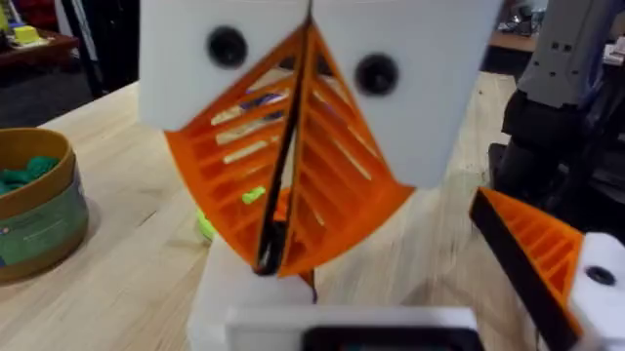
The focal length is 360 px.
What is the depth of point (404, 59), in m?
0.104
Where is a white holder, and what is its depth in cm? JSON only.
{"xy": [601, 292], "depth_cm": 13.2}
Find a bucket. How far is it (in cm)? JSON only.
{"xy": [35, 219], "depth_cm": 31.2}
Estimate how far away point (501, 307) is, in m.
0.330
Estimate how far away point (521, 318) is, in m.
0.322
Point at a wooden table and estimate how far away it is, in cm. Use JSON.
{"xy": [128, 283], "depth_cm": 33.8}
